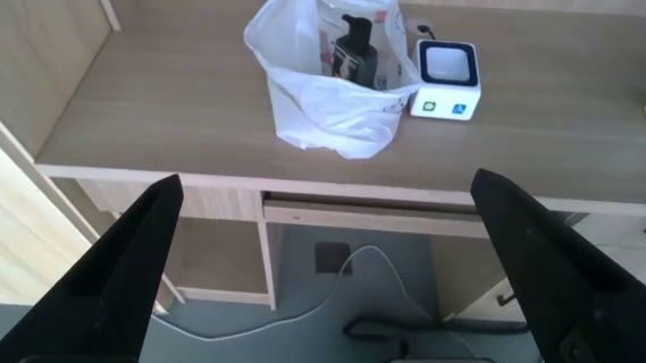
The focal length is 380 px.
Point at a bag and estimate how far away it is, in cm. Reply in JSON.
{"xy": [337, 115], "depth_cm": 48.0}
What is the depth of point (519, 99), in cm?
60.4
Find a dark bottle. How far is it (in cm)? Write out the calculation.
Position in the image: (354, 53)
Edges: (335, 46), (376, 54)
Apparent size = √((376 - 335)² + (54 - 46)²) = 42 px
Real size ≈ 5.8 cm
Distance = focal length × real size / apparent size = 380 × 5.8 / 42 = 52.5 cm
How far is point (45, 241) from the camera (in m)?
0.692
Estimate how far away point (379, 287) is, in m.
1.135
